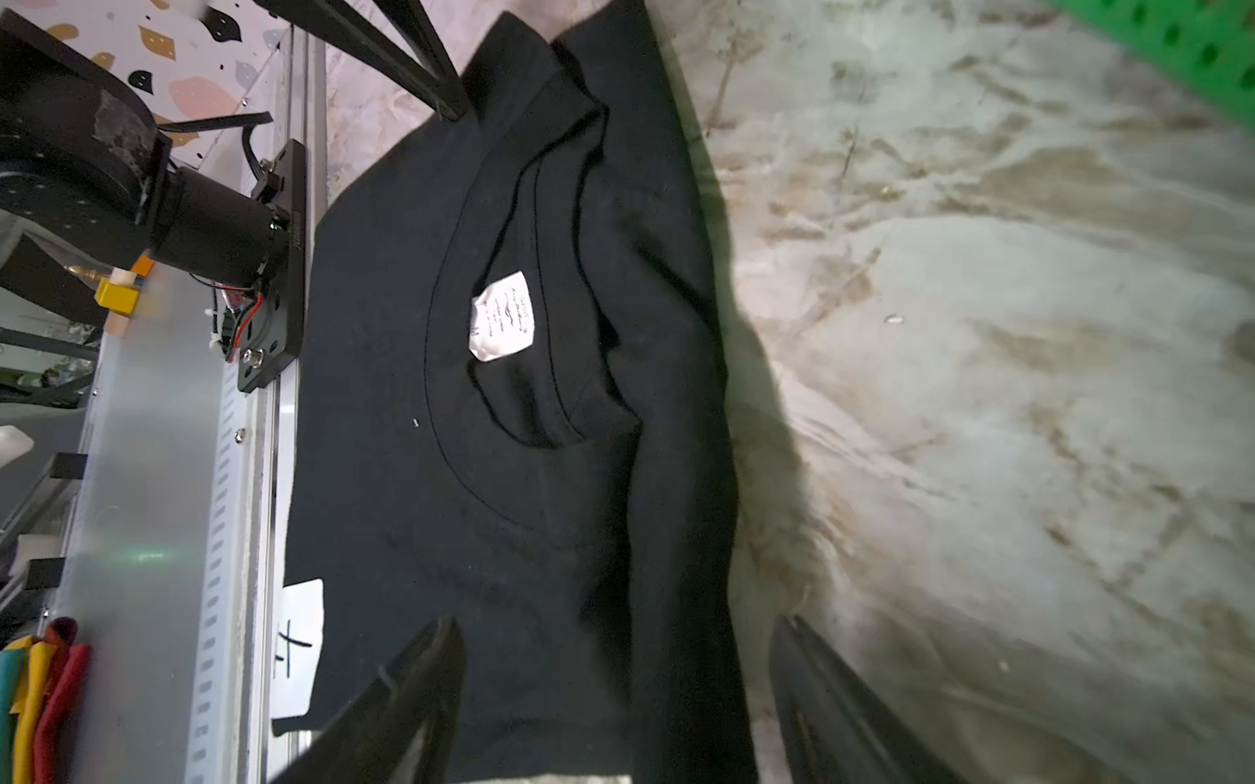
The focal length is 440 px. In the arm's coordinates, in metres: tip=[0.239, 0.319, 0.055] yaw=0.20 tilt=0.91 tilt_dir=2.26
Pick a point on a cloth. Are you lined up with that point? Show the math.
Cloth: pixel (516, 494)
Going straight down, the gripper lands at: (655, 627)
Offset right in the picture ≈ -0.054 m
Offset up in the picture ≈ 0.032 m
Picture right, in the arm's axes = (cos(yaw), sin(yaw)) = (cos(0.20), sin(0.20)) = (0.980, 0.199)
Picture up, in the arm's axes = (-sin(yaw), cos(yaw)) = (-0.199, 0.980)
Move = offset right · picture right + offset up · picture up = -0.054 · (0.980, 0.199) + 0.032 · (-0.199, 0.980) = (-0.059, 0.021) m
New position = tip + move = (0.239, 0.319) + (-0.059, 0.021) = (0.180, 0.340) m
Distance to move = √((-0.059)² + 0.021²) = 0.063 m
Lined up (within 0.02 m)? 0.063 ≥ 0.02, so no
